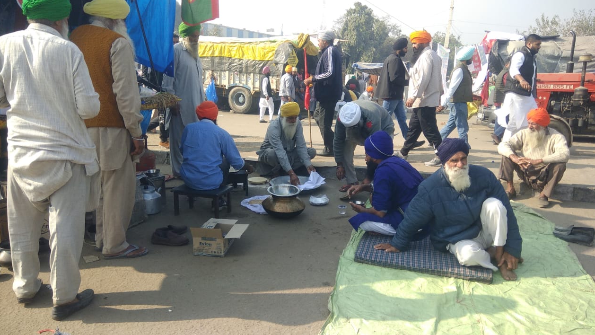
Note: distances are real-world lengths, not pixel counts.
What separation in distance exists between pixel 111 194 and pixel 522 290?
3313 millimetres

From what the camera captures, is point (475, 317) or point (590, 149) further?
point (590, 149)

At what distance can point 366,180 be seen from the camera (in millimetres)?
4952

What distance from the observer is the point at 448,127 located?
7.29 m

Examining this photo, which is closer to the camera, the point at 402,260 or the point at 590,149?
the point at 402,260

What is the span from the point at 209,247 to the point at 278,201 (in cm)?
111

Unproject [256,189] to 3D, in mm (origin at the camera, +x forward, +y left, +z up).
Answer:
(5786, 572, -305)

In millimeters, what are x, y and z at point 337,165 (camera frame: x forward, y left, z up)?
(5589, -541, 28)

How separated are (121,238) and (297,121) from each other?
295cm

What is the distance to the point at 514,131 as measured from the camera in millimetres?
6378

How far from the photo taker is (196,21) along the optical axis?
5.32 metres

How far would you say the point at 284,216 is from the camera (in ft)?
15.2

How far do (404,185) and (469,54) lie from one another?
4724 millimetres

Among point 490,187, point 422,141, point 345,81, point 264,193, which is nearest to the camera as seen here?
point 490,187

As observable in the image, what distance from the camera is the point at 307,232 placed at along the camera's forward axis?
4395 mm

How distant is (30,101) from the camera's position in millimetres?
2490

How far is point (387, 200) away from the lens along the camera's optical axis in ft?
12.5

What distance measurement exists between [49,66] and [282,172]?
3.90 meters

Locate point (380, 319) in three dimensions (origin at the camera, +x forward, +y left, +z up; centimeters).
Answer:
(276, -55, -100)

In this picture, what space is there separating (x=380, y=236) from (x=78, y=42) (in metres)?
3.06

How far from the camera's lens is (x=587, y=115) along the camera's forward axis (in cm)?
951

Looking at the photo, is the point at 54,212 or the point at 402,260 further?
the point at 402,260

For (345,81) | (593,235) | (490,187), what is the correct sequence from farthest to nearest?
(345,81), (593,235), (490,187)
